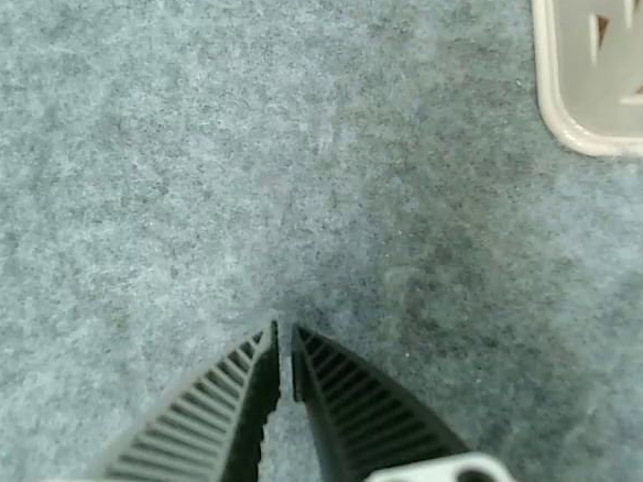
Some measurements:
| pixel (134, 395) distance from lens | 12 cm |
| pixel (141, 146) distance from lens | 13 cm |
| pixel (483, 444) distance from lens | 12 cm |
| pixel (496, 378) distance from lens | 12 cm |
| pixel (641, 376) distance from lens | 12 cm |
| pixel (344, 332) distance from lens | 13 cm |
